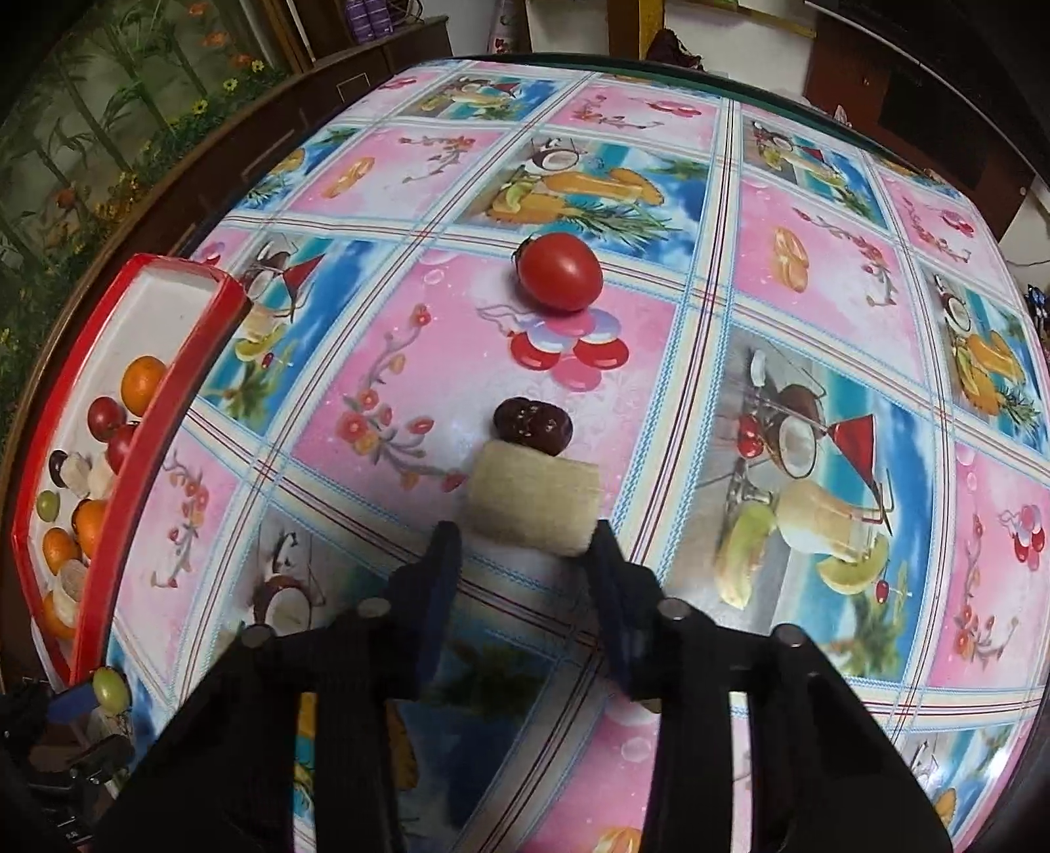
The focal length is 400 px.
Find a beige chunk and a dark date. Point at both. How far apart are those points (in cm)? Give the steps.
Beige chunk: at (530, 499), depth ≈ 11.1 cm
Dark date: at (537, 424), depth ≈ 12.6 cm
Difference across the image ≈ 2.1 cm
Depth difference = 12.6 - 11.1 = 1.5 cm
Distance = √(difference across the image² + depth difference²) = √(2.1² + 1.5²) = 2.6 cm
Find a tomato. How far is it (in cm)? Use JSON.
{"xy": [559, 271], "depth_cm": 14.2}
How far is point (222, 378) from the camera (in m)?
0.18
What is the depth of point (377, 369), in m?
0.16
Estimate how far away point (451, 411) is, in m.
0.15
